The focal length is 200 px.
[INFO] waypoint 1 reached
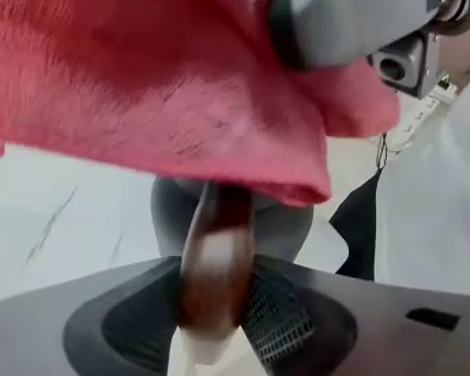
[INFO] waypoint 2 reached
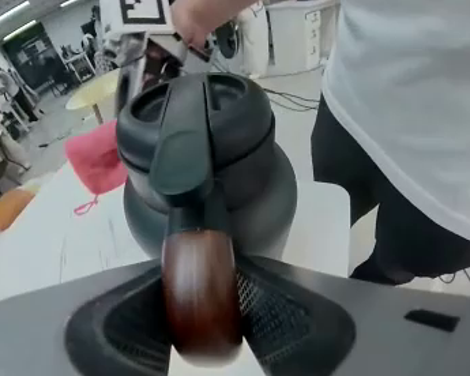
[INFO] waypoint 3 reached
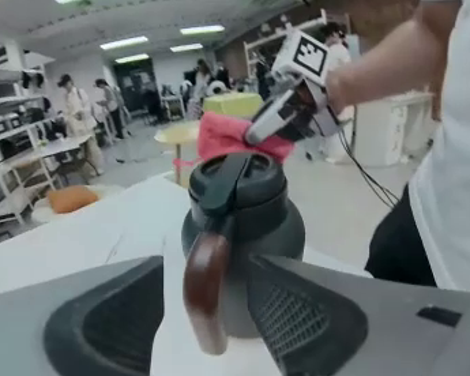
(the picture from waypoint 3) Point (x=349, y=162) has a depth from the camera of 262.4 centimetres.
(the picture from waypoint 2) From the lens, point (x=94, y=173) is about 20.5 centimetres away.
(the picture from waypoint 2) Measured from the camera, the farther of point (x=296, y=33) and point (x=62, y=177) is point (x=296, y=33).
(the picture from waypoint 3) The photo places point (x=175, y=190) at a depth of 63.0 centimetres.
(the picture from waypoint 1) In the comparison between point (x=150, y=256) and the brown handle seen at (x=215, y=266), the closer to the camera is the brown handle seen at (x=215, y=266).
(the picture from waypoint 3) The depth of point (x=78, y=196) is 147.6 centimetres.
